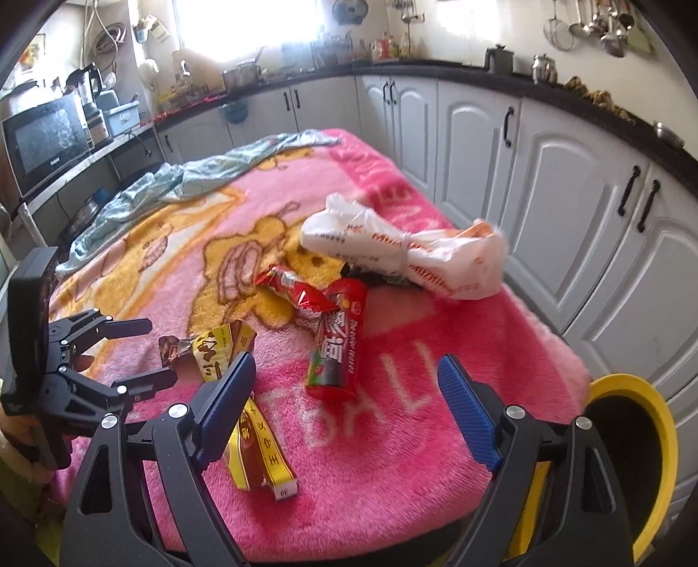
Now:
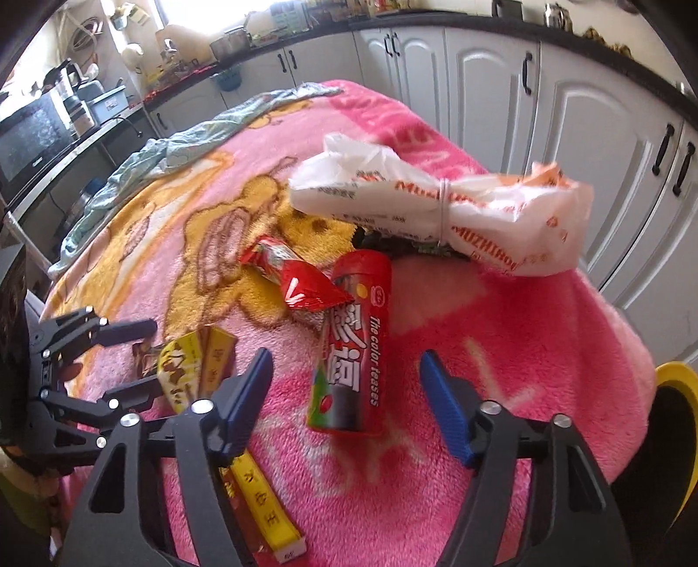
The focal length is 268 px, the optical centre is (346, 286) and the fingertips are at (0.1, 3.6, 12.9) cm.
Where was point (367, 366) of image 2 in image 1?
[347, 349]
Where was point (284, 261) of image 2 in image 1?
[294, 281]
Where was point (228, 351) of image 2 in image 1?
[250, 340]
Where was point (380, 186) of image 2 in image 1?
[362, 236]
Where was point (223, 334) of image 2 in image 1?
[249, 327]
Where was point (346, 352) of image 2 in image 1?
[334, 339]
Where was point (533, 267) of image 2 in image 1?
[467, 293]
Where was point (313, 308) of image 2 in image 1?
[314, 311]
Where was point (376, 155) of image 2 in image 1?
[361, 213]
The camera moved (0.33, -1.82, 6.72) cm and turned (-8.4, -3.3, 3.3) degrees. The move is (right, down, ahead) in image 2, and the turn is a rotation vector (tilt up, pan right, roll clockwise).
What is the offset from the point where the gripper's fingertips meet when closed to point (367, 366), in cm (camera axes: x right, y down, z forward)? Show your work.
Same point in image 1: (347, 349)
Lens distortion: small
Corrected for the turn = (347, 349) rotated by (8.4, 3.3, -3.3) degrees = (365, 308)
Parallax in y = 308 - 366 = -58 px
Pixels from centre = 308 - 286 = 22 px
Depth = (focal length * move down - pixels from centre * move ahead) / parallax = (268 * (-1.82) - 22 * 6.72) / (-58) = (-487.76 - 147.84) / (-58) = -635.6 / (-58) = 11.0 cm
Right of the camera = (x - centre x) * depth / focal length = (367 - 346) * 11.0 / 268 = 0.9 cm
Down from the camera = (y - centre y) * depth / focal length = (366 - 286) * 11.0 / 268 = 3.3 cm
From the fingertips = (right, down, depth) - fingertips = (0.9, 3.3, 11.0) - (0.1, 3.6, 12.9) = (0.8, -0.3, -1.9) cm
Between the fingers? yes
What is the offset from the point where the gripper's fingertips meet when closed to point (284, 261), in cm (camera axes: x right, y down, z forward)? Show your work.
Same point in image 1: (294, 281)
Lens distortion: small
Corrected for the turn = (294, 281) rotated by (8.4, 3.3, -3.3) degrees = (308, 244)
Parallax in x = 308 - 284 = 24 px
Pixels from centre = 308 - 346 = -38 px
Depth = (focal length * move right - pixels from centre * move ahead) / parallax = (268 * 0.33 - (-38) * 6.72) / 24 = (88.44 - (-255.36)) / 24 = 343.8 / 24 = 14.3 cm
Right of the camera = (x - centre x) * depth / focal length = (284 - 346) * 14.3 / 268 = -3.3 cm
Down from the camera = (y - centre y) * depth / focal length = (261 - 286) * 14.3 / 268 = -1.3 cm
From the fingertips = (right, down, depth) - fingertips = (-3.3, -1.3, 14.3) - (0.1, 3.6, 12.9) = (-3.4, -4.9, 1.4) cm
Between the fingers? no
